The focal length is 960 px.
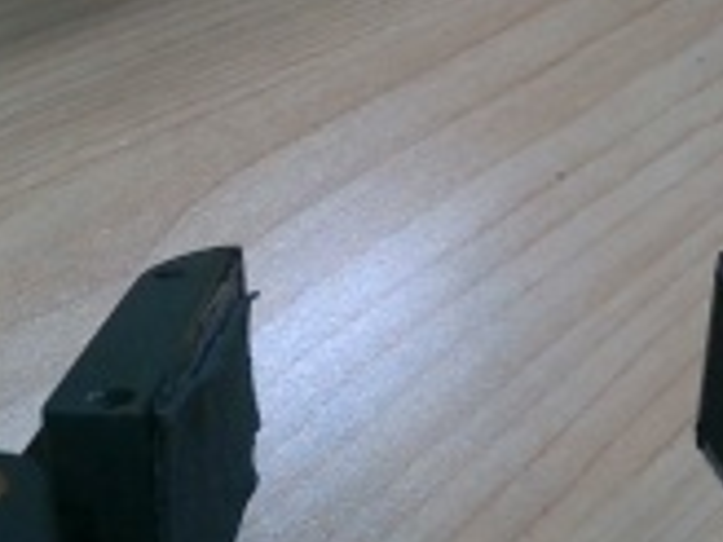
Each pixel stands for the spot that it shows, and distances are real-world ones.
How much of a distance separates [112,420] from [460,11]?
0.429 ft

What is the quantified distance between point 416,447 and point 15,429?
5.5 centimetres

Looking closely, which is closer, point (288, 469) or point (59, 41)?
point (288, 469)

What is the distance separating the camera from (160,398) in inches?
3.06

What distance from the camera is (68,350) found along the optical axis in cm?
13.5

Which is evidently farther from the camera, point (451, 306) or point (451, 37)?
point (451, 37)

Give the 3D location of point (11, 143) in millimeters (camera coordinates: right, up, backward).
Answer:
(-53, 19, -150)

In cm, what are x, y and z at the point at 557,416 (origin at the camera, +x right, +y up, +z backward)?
(3.0, -2.3, -14.5)

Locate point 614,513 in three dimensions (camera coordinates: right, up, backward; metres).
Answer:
(0.038, -0.036, -0.139)

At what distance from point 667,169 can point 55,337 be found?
11.0 cm

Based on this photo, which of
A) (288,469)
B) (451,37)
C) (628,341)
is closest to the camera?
(288,469)

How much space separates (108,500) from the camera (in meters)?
0.076

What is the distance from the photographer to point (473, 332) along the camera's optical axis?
0.150m

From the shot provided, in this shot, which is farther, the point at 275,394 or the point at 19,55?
the point at 19,55

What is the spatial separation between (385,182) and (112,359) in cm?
8.4

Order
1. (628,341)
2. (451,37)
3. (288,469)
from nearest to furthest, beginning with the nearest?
(288,469) → (628,341) → (451,37)

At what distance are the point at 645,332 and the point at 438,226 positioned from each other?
3.9 centimetres

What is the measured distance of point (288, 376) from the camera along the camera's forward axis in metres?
0.140

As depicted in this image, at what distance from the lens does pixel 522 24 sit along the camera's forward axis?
186 millimetres

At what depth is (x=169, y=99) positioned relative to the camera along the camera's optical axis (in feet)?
0.525

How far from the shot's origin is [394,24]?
0.179m

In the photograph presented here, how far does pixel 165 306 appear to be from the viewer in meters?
0.093
